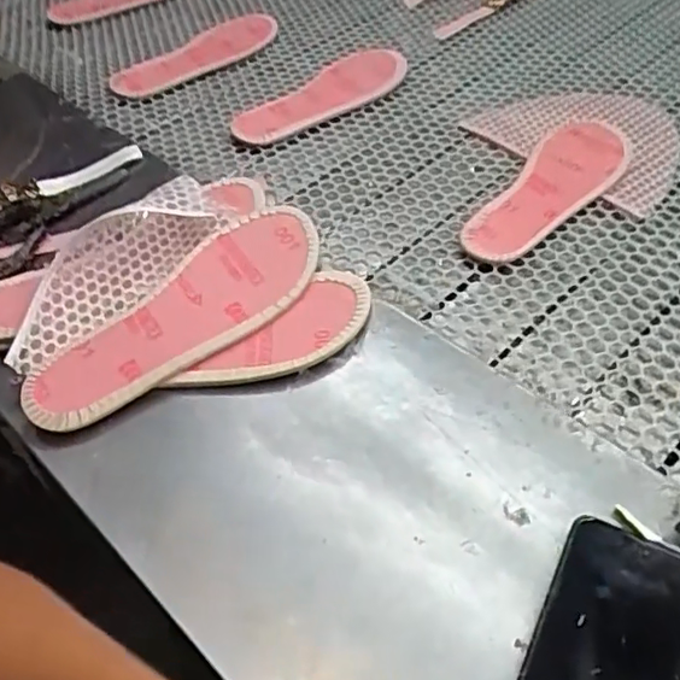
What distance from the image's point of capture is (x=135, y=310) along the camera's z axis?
48.9cm

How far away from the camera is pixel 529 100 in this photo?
72.8 centimetres

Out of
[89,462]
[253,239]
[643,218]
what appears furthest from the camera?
[643,218]

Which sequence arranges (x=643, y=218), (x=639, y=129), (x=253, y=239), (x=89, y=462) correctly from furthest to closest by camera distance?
(x=639, y=129) → (x=643, y=218) → (x=253, y=239) → (x=89, y=462)

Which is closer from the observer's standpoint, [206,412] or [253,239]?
[206,412]

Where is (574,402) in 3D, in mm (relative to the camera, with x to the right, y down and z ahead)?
(163, 43, 472)

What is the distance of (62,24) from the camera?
2.810ft

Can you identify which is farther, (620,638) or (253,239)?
(253,239)

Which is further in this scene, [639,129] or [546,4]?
[546,4]

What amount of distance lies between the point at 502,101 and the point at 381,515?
503 millimetres

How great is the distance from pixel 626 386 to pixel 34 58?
0.82m

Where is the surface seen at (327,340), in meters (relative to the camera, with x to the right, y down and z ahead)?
(-0.009, 0.000, 0.473)

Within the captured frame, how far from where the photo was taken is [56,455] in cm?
44.1

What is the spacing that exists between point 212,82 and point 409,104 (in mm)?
224

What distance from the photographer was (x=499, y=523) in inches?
15.49

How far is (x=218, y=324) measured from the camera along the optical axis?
48.6cm

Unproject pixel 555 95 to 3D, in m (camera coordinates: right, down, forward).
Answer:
(0.232, -0.263, 0.730)

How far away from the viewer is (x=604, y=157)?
0.62 m

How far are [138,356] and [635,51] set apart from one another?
653 mm

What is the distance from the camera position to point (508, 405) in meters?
0.44

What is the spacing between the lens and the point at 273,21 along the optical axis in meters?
0.86

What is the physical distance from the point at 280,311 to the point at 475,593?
0.766 ft
